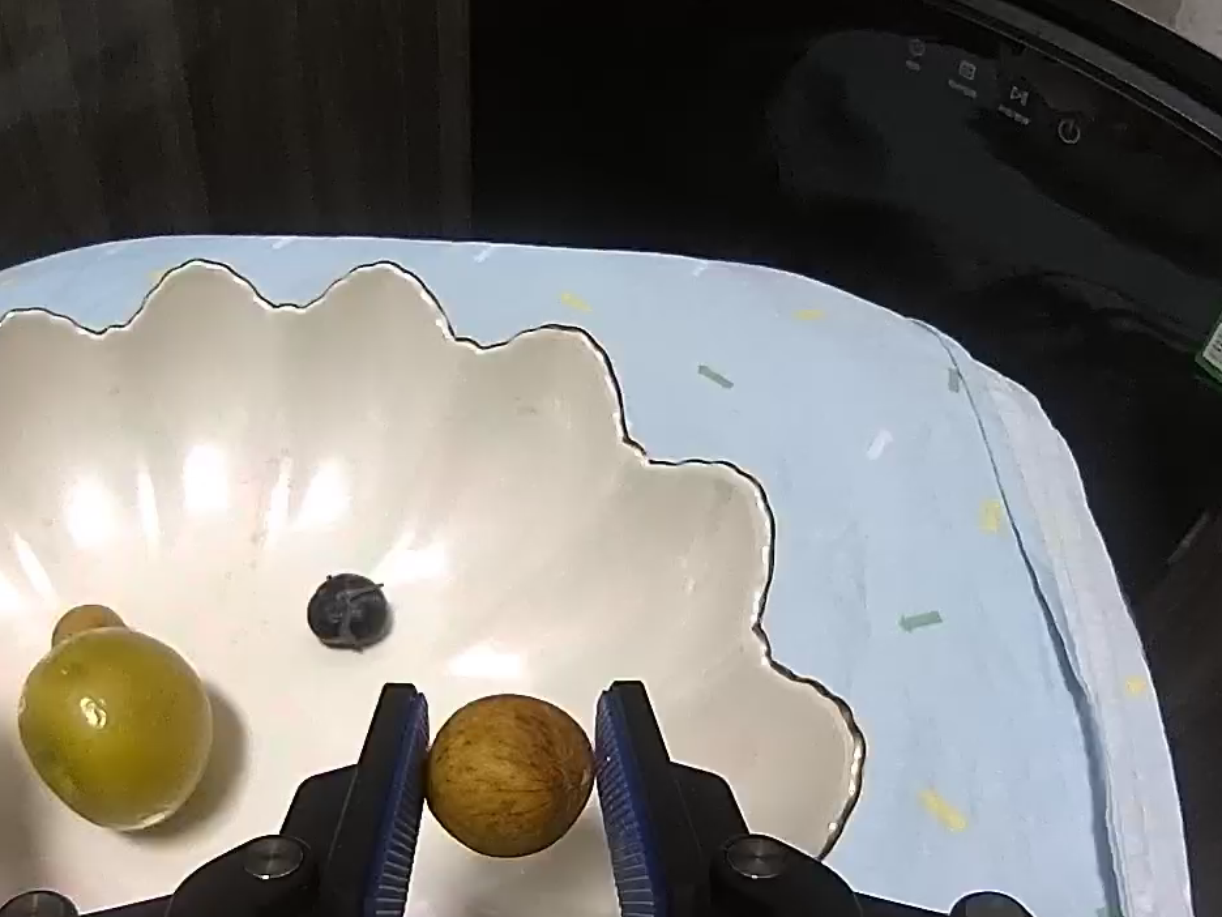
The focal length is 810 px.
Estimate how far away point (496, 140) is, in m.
0.599
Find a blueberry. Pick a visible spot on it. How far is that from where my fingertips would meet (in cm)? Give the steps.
Where the fingertips would meet: at (514, 714), depth ≈ 12.9 cm
Blueberry: at (350, 611), depth ≈ 20.7 cm
Forward = object depth - fingertip depth = 20.7 - 12.9 = 7.8 cm
Right of the fingertips ≈ -4.3 cm
Down from the fingertips ≈ -0.5 cm
Distance = sqrt(forward^2 + right^2 + down^2) = sqrt(7.8^2 + (-4.3)^2 + (-0.5)^2) = 8.9 cm
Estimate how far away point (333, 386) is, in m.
0.232
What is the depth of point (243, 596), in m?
0.224
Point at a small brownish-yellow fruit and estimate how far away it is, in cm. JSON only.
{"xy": [509, 764], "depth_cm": 10.6}
